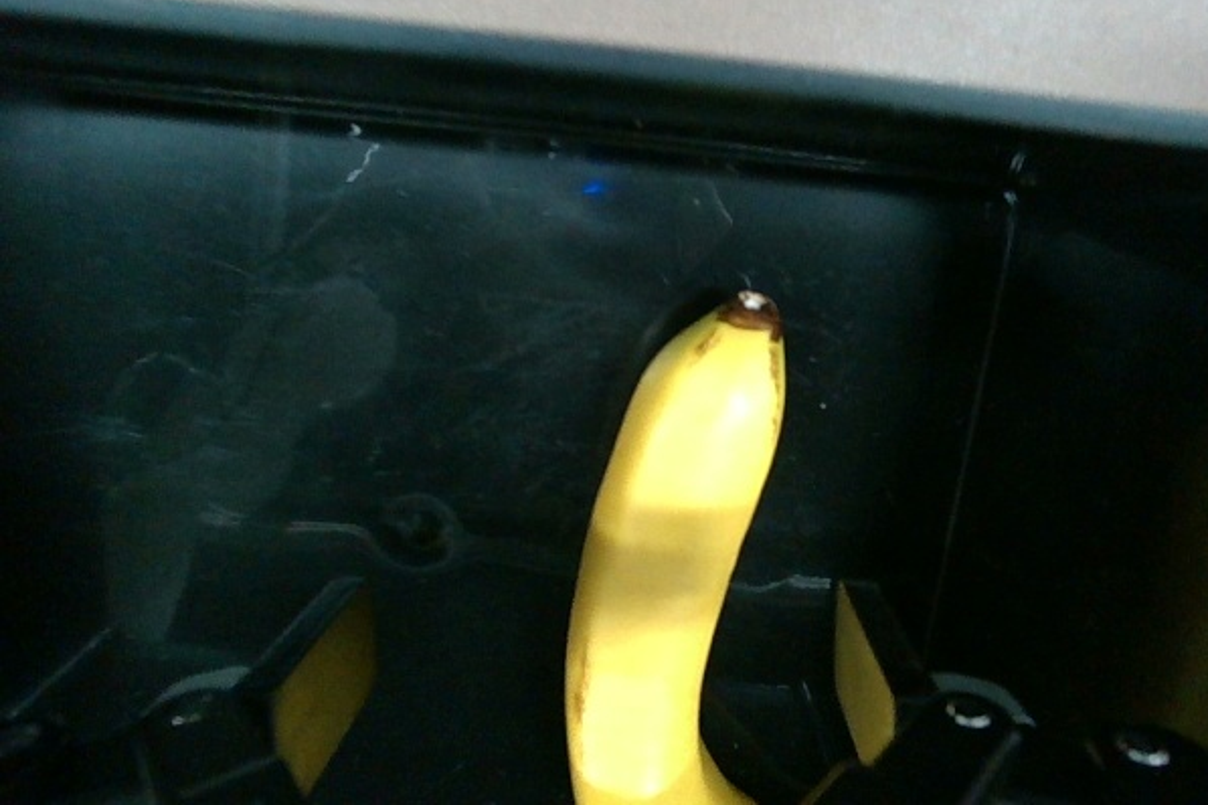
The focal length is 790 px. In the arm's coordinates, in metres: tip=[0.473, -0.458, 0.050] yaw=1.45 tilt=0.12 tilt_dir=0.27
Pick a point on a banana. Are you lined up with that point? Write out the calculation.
Banana: at (680, 500)
Spot straight below the gripper: (605, 591)
Gap right in the picture ~ 0.017 m
Gap up in the picture ~ 0.022 m
Picture right, in the arm's axes = (cos(yaw), sin(yaw)) = (cos(1.45), sin(1.45)) = (0.121, 0.993)
Picture up, in the arm's axes = (-sin(yaw), cos(yaw)) = (-0.993, 0.121)
Move = gap right * picture right + gap up * picture up = 0.017 * (0.121, 0.993) + 0.022 * (-0.993, 0.121) = (-0.020, 0.020) m
Target = tip + move = (0.473, -0.458) + (-0.020, 0.020) = (0.453, -0.438) m
Length of the move = sqrt((-0.020)**2 + 0.020**2) = 0.028 m
Lined up (within 0.02 m)? 0.028 >= 0.02, so no
